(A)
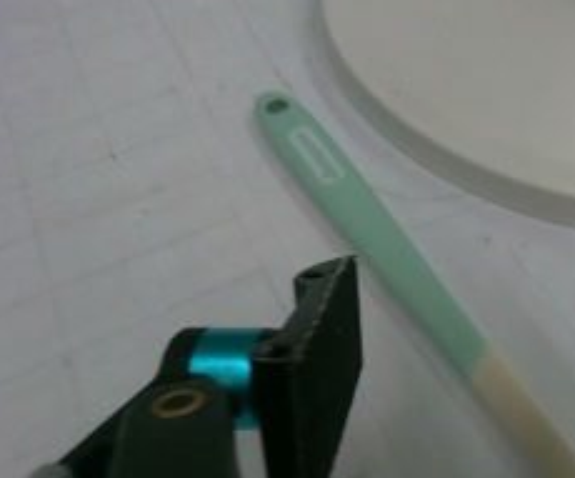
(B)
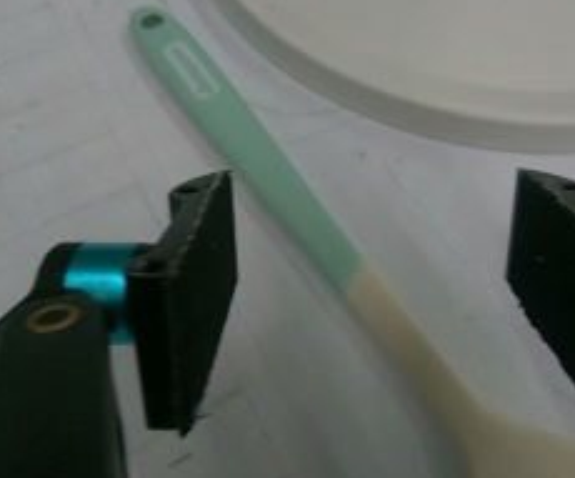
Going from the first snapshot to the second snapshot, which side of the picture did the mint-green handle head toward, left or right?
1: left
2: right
1
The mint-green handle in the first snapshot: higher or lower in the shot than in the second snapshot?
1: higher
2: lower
2
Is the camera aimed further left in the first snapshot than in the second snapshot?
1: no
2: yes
2
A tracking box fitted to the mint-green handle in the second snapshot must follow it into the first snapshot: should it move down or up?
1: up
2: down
2
